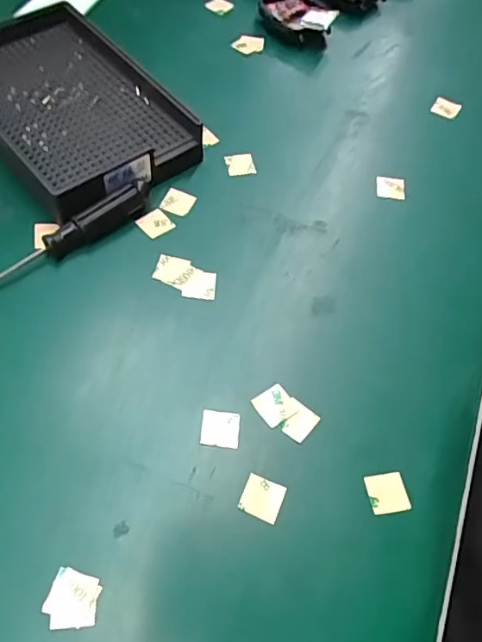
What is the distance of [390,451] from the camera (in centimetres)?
21.4

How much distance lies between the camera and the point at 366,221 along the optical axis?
285 millimetres

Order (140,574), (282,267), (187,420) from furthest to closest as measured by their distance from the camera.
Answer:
(282,267) → (187,420) → (140,574)

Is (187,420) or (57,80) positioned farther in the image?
(57,80)

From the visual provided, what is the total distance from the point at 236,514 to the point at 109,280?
0.407ft

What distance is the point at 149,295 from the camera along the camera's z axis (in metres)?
0.247

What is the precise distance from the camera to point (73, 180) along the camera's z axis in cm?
26.2

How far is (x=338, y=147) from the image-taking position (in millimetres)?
311

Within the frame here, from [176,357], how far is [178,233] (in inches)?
2.78

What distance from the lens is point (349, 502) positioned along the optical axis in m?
0.201

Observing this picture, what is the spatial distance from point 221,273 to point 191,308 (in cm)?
2.5

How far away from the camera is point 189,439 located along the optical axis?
208 millimetres

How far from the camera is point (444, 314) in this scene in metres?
0.259

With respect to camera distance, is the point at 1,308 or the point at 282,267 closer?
the point at 1,308

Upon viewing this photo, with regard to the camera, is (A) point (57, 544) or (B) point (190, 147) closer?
(A) point (57, 544)

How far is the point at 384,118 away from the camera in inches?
13.05

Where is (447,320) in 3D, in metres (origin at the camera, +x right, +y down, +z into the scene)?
(0.100, 0.000, 0.257)

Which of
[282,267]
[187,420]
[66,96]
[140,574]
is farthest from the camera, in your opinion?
[66,96]

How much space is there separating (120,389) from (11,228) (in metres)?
0.107

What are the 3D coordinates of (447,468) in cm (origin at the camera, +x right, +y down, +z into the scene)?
(8.4, 6.1, 21.2)

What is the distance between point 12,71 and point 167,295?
0.169m

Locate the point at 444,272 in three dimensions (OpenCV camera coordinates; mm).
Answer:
(103, -24, 272)

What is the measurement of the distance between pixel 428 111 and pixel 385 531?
0.260m
